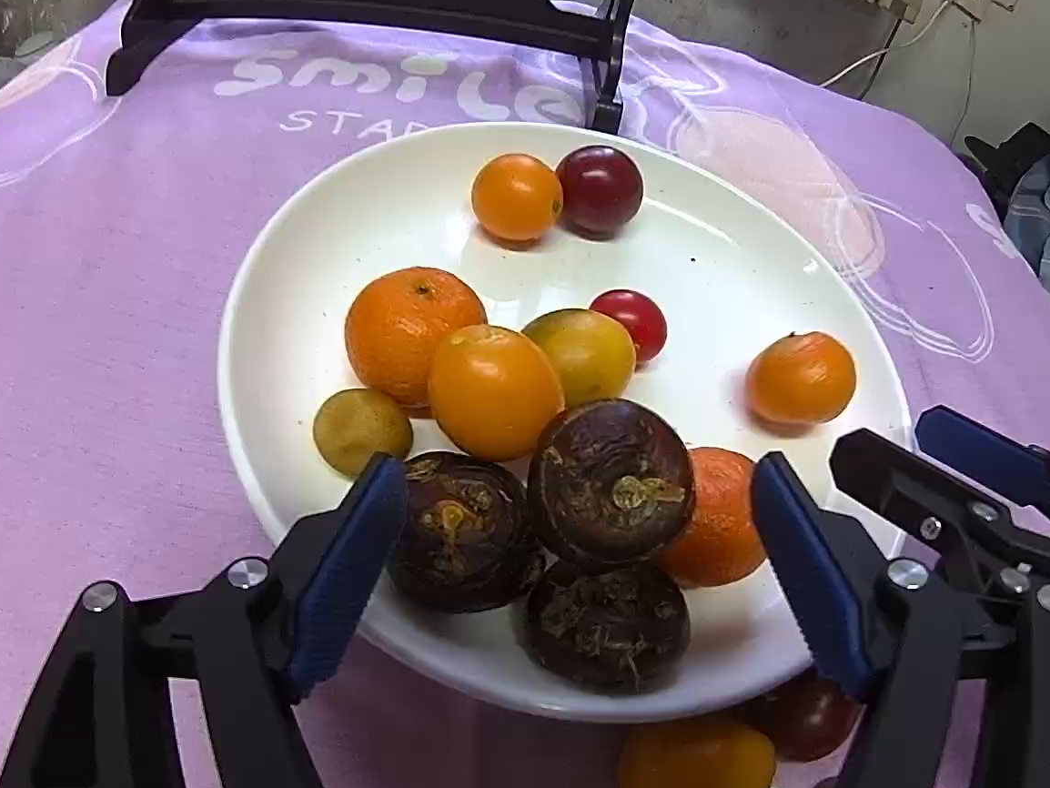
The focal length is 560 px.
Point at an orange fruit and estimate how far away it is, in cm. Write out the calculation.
Position in the image: (496, 391)
Edge pixels: (453, 441), (528, 339)
Size in pixels = √((528 - 453)² + (441 - 339)²) = 127 px
Actual size ≈ 3.3 cm
Depth = focal length · actual size / size in pixels = 560 · 3.3 / 127 = 14.6 cm
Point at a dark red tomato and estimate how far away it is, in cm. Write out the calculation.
Position in the image: (648, 317)
Edge pixels: (610, 291), (660, 351)
Size in pixels = √((660 - 610)² + (351 - 291)²) = 78 px
Actual size ≈ 2.9 cm
Depth = focal length · actual size / size in pixels = 560 · 2.9 / 78 = 20.8 cm
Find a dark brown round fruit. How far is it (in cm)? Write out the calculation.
Position in the image: (612, 493)
Edge pixels: (529, 498), (691, 466)
Size in pixels = √((691 - 529)² + (498 - 466)²) = 165 px
Actual size ≈ 4.0 cm
Depth = focal length · actual size / size in pixels = 560 · 4.0 / 165 = 13.6 cm
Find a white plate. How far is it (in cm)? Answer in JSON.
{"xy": [733, 280], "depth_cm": 26.9}
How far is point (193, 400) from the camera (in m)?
0.159
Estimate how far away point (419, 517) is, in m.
0.129
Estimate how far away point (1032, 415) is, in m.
0.270
